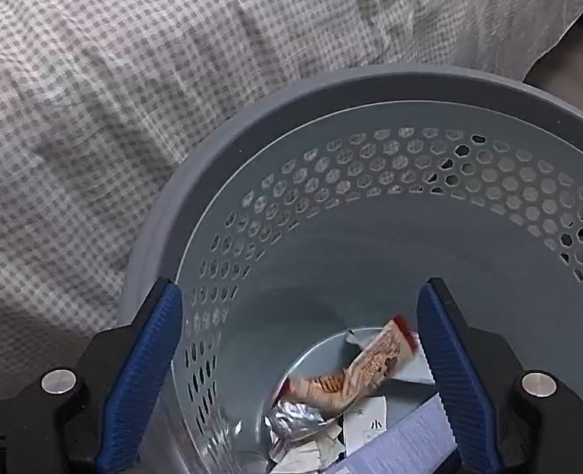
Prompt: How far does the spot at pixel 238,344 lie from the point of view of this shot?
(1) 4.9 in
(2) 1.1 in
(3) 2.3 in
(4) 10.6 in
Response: 4

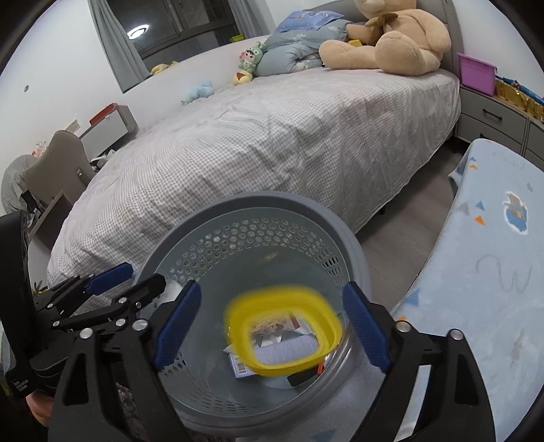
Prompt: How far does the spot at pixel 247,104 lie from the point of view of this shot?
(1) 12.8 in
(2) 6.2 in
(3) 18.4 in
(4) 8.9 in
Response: 3

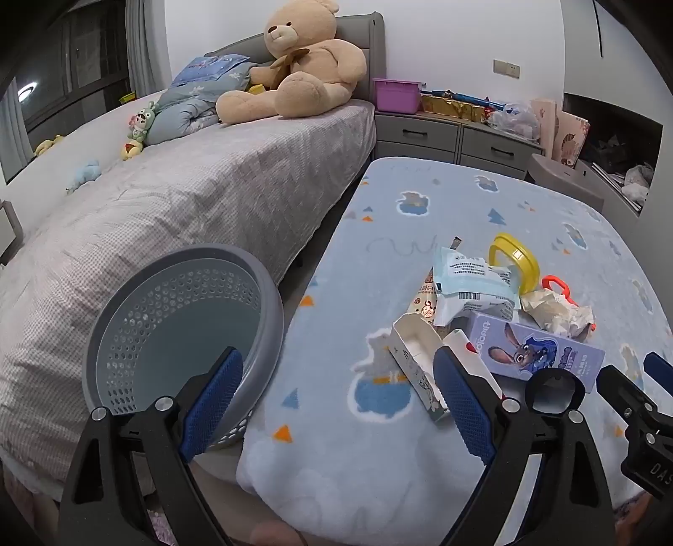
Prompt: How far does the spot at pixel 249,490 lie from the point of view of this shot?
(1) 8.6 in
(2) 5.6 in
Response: 2

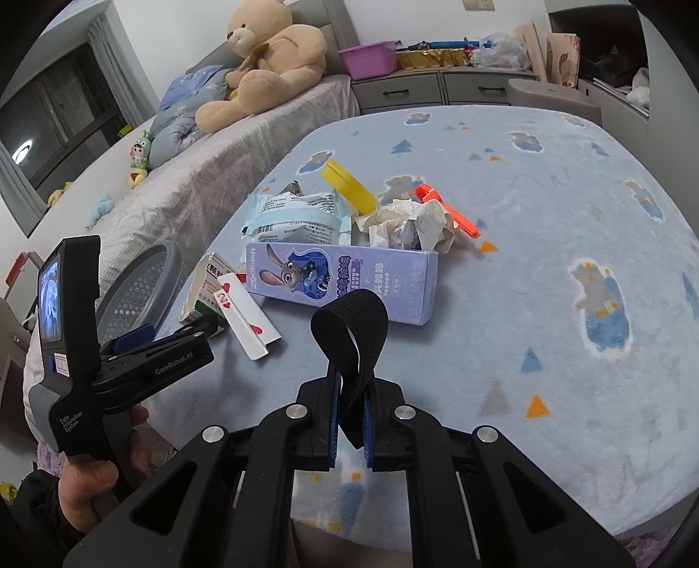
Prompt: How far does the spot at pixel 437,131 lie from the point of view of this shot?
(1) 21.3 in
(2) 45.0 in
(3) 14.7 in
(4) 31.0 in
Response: 3

